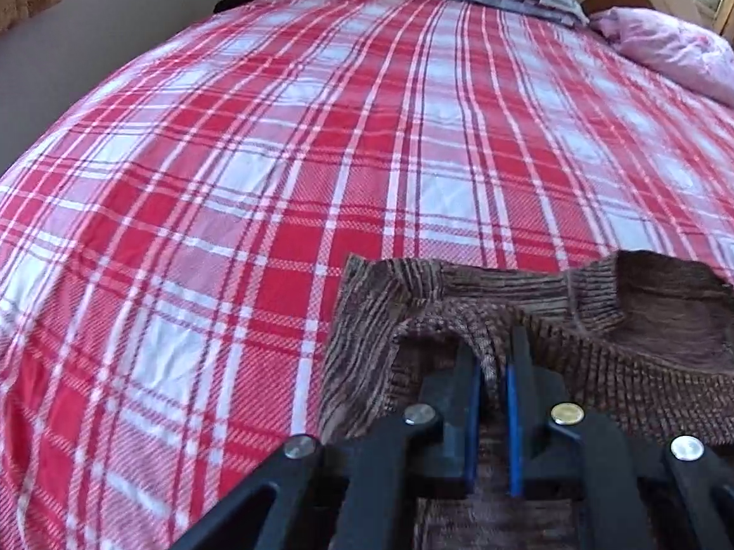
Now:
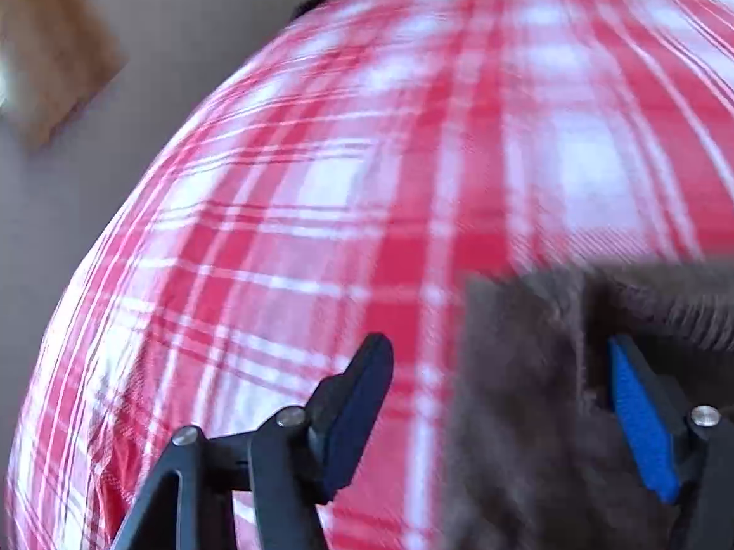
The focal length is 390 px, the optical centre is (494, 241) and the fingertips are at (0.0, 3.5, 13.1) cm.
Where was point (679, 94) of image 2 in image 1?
[530, 156]
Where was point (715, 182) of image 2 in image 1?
[539, 225]
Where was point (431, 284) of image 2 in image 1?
[318, 262]
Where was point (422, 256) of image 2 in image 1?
[313, 241]
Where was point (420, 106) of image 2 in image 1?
[324, 125]
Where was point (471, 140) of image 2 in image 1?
[360, 162]
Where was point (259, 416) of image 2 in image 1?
[170, 347]
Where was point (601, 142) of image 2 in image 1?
[459, 181]
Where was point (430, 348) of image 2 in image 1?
[314, 306]
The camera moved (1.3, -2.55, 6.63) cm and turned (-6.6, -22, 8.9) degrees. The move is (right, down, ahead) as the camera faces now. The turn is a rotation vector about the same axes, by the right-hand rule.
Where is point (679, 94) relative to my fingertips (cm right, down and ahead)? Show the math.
In image 1: (530, 156)
Lens distortion: too large to triangulate
Estimated depth ≈ 26.7 cm
Right of the camera ≈ 14.7 cm
Down from the camera ≈ -11.6 cm
Offset = (right, down, depth) - fingertips = (14.7, -11.6, 26.7) - (0.0, 3.5, 13.1) = (14.7, -15.1, 13.6) cm
Between the fingers? no
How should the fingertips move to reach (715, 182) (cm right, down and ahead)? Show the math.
In image 1: (539, 225)
Lens distortion: too large to triangulate
Estimated depth ≈ 19.9 cm
Right of the camera ≈ 12.9 cm
Down from the camera ≈ -3.4 cm
Offset = (right, down, depth) - fingertips = (12.9, -3.4, 19.9) - (0.0, 3.5, 13.1) = (12.9, -6.9, 6.8) cm
Between the fingers? no
